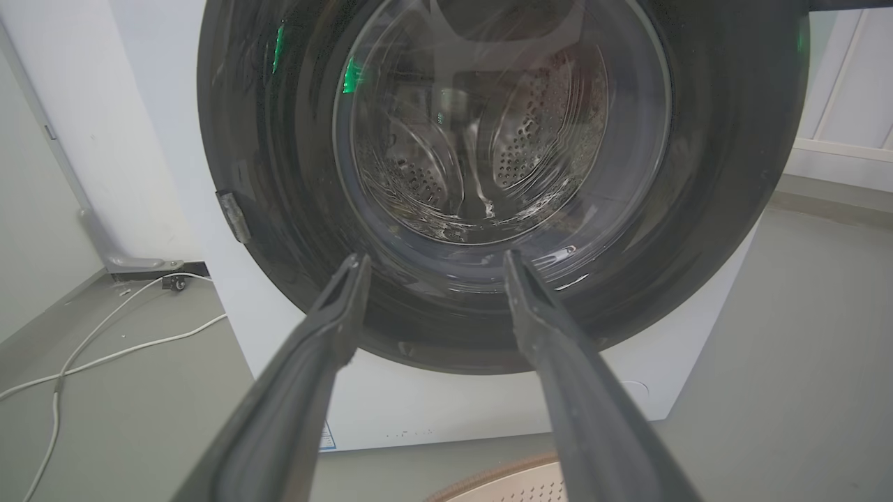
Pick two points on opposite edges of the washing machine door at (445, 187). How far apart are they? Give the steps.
True span ≈ 49.3 cm
Opposite edges: (216, 187), (774, 187)
Span in the image = 774 - 216 = 558 px
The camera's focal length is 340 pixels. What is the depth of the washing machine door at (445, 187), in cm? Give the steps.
Distance from the camera = focal length × true span / span in the image = 340 × 49.3 / 558 = 30.0 cm
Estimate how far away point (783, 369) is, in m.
0.659
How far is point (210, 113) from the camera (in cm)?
25.8
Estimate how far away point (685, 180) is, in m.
0.316
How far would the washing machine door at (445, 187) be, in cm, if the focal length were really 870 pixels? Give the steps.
Distance from the camera = focal length × true span / span in the image = 870 × 49.3 / 558 = 76.9 cm
